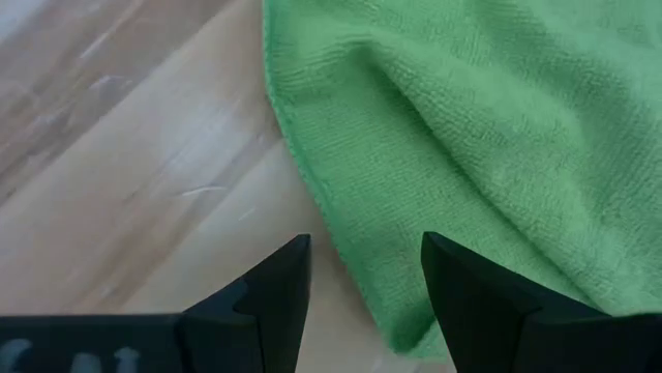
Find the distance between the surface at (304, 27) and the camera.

Approximately 112 mm.

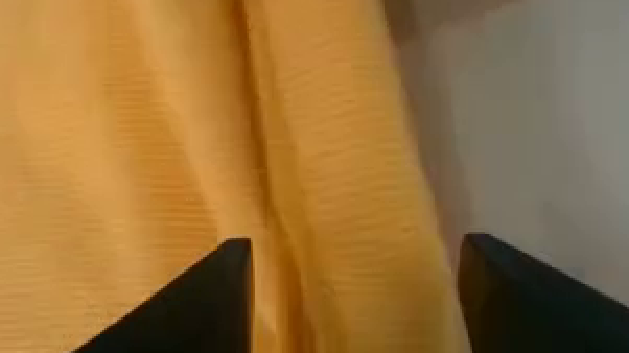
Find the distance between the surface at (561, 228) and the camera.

Approximately 133 mm.

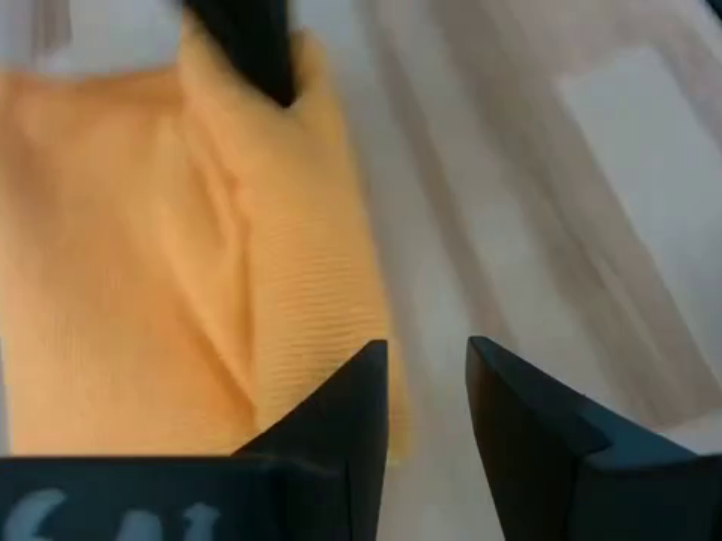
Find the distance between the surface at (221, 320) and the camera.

Approximately 151 mm.

